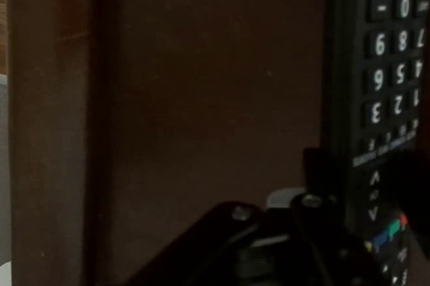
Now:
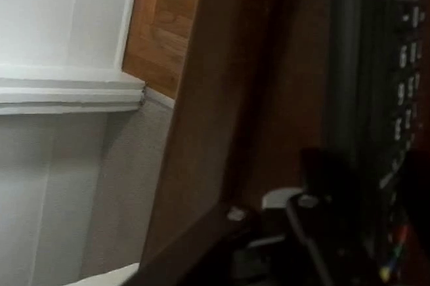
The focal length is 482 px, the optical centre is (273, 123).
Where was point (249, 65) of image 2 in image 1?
[84, 38]
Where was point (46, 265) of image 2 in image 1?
out of view
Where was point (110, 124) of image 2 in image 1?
out of view
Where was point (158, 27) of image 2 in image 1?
out of view
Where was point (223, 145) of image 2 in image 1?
[75, 128]
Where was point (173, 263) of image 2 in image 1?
on the gripper
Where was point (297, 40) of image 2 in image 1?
[131, 5]
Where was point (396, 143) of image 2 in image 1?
moved
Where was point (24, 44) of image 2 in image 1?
out of view
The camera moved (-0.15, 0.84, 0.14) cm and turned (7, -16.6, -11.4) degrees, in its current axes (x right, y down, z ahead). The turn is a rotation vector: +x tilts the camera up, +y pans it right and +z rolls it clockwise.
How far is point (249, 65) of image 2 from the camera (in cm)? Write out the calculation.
Match in image 1: (84, 38)
Lens distortion: small
Corrected for the turn = (84, 38) rotated by (-7, 16.6, 11.4) degrees = (246, 82)
Disparity in y = 82 - 65 = 17 px
Pixels from centre = 82 - 123 = -41 px
Depth = (focal length · move down - pixels from centre · move ahead) / disparity = (482 · 0.84 - (-41) · 0.14) / 17 = (404.88 - (-5.74)) / 17 = 410.62 / 17 = 24.2 cm
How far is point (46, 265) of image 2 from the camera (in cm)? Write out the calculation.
Match in image 1: out of view, so can't triangulate
Depth ≈ 158.9 cm
